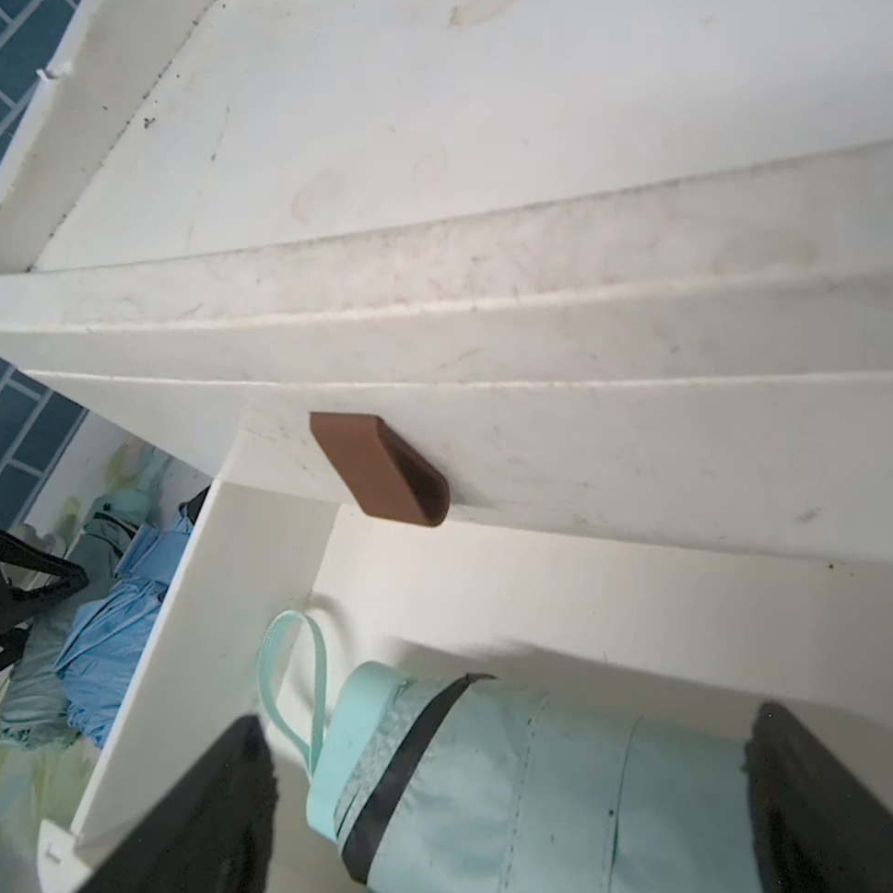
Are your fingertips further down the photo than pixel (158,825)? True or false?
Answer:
False.
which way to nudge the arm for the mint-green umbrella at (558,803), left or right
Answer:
It's right for the mint-green umbrella at (558,803).
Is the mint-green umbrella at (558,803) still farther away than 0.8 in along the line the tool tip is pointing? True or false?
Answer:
true
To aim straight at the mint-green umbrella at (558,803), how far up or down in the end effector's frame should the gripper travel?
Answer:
I'd say 3.5 in down.
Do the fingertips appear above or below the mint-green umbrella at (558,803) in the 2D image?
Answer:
The fingertips appear above the mint-green umbrella at (558,803) in the 2D image.
